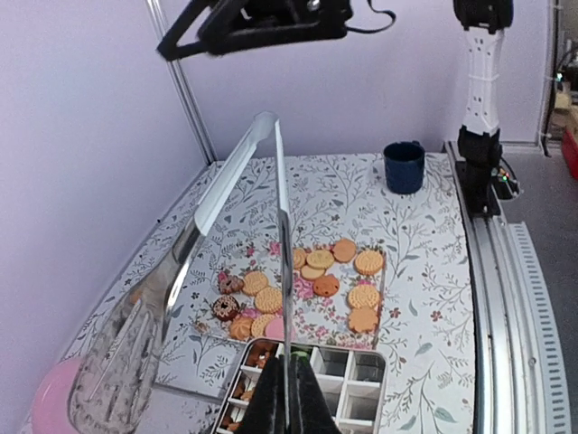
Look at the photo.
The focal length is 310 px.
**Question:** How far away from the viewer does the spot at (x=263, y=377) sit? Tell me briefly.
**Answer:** I'd estimate 7.8 cm.

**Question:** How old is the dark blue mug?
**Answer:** The photo can't show that.

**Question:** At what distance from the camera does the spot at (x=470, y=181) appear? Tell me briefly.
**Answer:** About 55.9 cm from the camera.

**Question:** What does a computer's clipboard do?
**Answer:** It temporarily stores copied or cut data.

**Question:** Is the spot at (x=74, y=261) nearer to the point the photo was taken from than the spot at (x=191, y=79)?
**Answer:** yep

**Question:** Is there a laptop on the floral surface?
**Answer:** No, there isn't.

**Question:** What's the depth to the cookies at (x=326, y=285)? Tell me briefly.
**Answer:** 48.3 cm.

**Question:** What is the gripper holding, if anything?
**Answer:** It doesn't appear to be holding anything.

